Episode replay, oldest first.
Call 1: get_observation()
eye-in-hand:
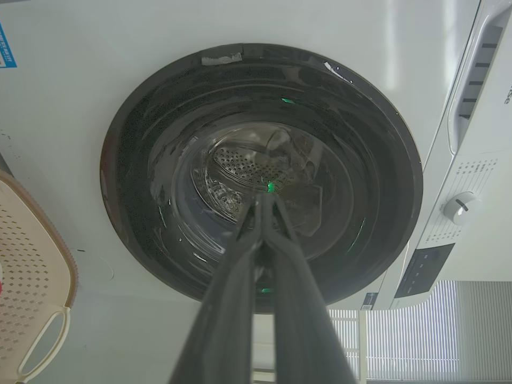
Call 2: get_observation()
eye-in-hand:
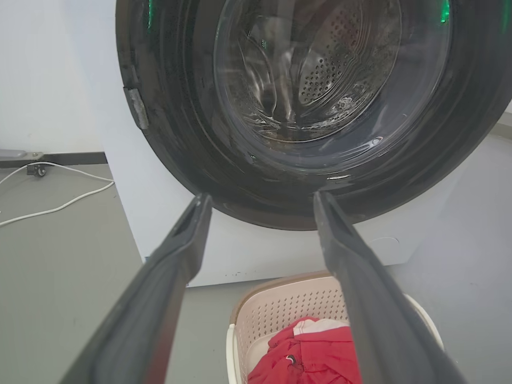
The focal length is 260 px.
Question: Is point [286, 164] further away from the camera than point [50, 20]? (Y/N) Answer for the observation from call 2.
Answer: N

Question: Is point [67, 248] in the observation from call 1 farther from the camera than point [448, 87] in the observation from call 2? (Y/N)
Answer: Y

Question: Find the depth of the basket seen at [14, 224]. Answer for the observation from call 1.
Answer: 42.9 cm

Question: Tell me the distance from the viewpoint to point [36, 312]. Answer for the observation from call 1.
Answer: 46.4 cm

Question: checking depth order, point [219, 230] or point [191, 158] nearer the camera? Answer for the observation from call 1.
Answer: point [191, 158]

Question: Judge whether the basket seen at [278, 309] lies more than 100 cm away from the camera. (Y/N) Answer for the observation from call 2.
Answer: N

